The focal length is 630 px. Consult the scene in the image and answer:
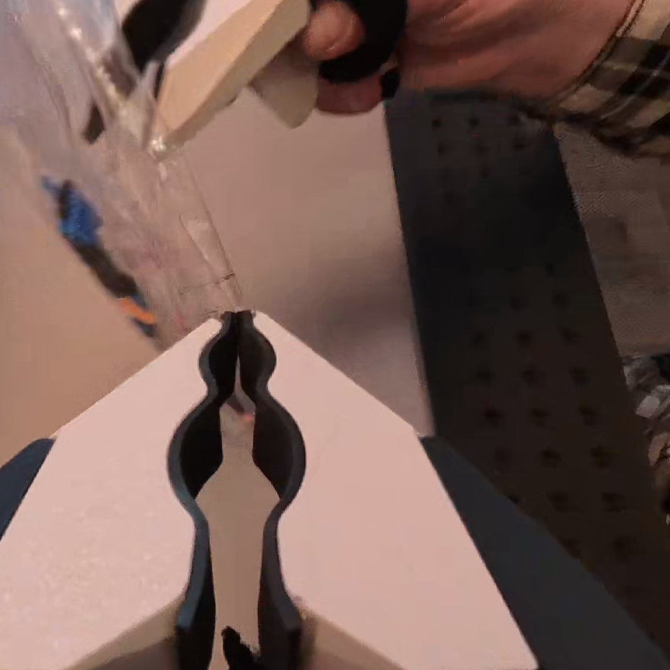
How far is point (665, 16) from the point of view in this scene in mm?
302

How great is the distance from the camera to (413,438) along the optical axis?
9.7 centimetres

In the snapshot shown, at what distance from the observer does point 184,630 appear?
6.5cm

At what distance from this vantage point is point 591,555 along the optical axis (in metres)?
0.302

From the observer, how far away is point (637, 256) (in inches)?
51.86

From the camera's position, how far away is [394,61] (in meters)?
0.274

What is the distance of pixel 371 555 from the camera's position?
0.248 ft

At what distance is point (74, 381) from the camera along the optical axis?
1.087 ft

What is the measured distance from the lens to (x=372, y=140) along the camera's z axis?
42.9cm
